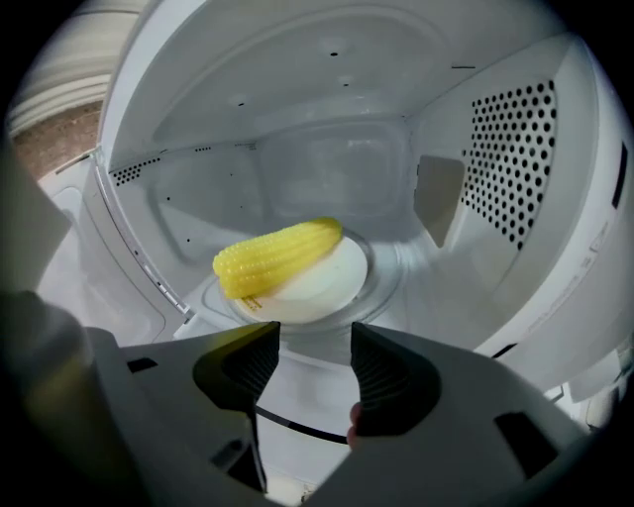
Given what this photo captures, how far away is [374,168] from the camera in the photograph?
0.23m

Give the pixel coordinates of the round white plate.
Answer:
(331, 277)

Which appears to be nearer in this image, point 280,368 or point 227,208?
point 280,368

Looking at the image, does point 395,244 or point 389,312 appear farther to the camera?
point 395,244

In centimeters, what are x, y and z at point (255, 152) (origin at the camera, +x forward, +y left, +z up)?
(26.4, 12.8, 20.7)

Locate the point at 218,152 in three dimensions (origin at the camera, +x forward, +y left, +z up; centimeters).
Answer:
(19.2, 16.1, 16.3)

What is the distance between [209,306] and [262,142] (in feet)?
1.00

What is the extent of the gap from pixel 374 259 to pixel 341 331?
0.10 m

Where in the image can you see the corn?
(277, 257)

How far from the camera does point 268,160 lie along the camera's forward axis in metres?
0.27

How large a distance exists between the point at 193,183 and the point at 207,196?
0.100ft

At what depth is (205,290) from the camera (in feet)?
0.57

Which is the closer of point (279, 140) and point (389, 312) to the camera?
point (389, 312)

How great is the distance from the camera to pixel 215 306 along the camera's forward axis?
160mm

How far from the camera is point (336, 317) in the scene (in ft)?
0.44

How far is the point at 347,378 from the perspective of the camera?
11.3 centimetres

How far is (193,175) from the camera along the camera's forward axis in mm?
160

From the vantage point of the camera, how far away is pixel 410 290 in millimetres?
143

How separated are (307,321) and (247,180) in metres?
0.28
